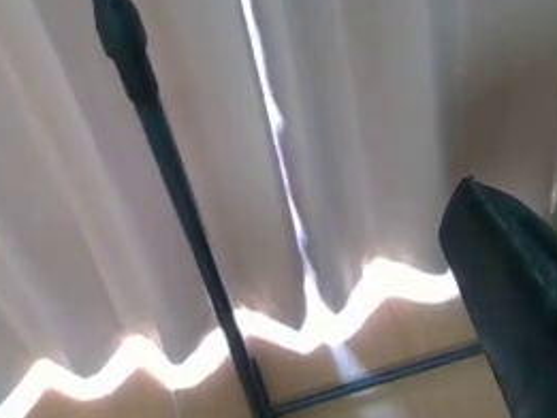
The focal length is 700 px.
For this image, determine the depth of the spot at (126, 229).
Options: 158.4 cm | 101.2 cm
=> 101.2 cm
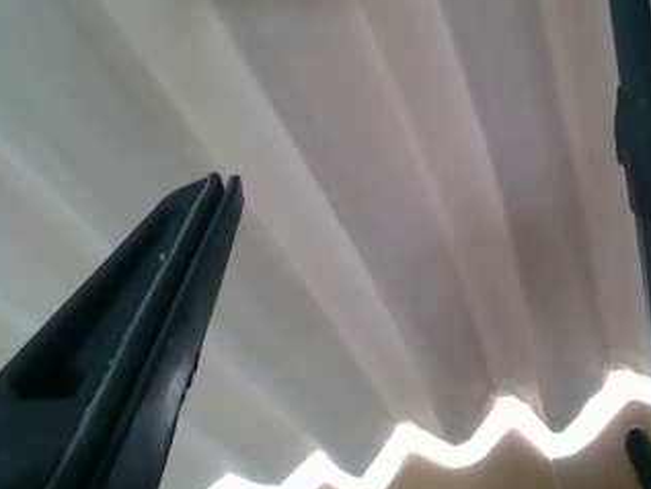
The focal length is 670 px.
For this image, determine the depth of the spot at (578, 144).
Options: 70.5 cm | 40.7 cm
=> 70.5 cm
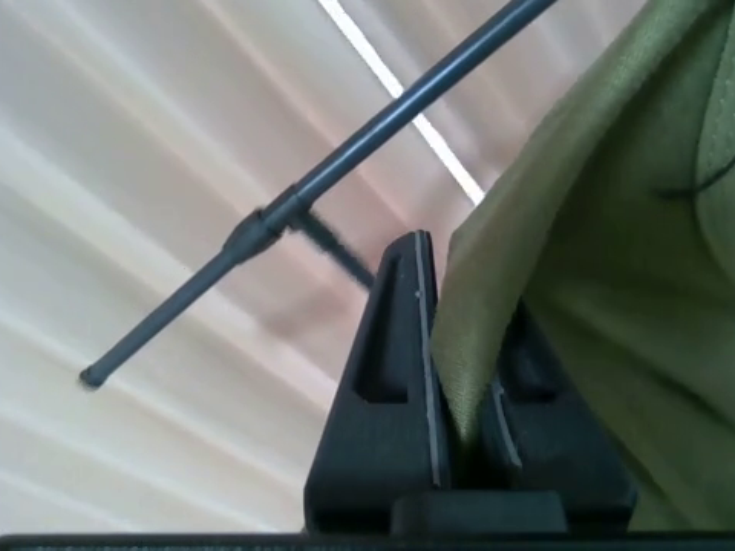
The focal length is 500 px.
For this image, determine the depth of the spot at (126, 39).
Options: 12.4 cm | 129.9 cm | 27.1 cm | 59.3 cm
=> 59.3 cm
